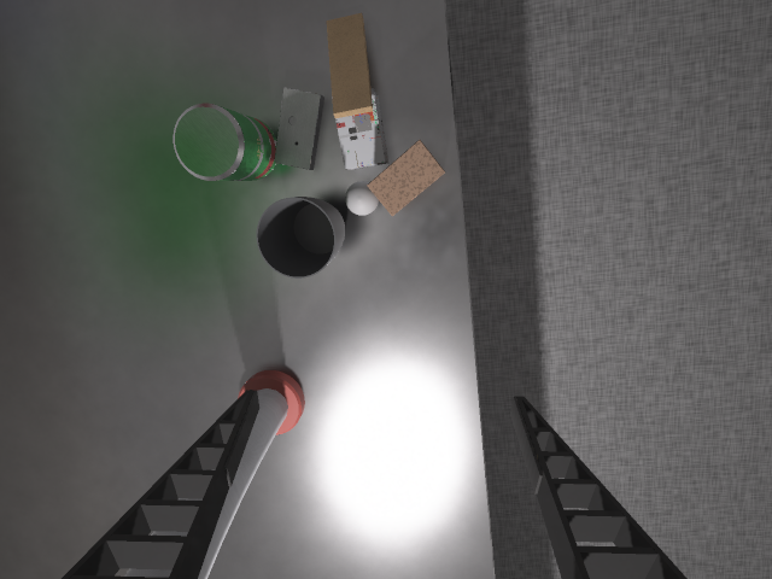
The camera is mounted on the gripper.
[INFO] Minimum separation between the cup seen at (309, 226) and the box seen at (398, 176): 4.8cm
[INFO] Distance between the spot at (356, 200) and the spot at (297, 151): 9.4cm
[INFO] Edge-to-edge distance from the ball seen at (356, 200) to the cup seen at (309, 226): 1.2cm
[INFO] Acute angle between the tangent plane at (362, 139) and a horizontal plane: 0°
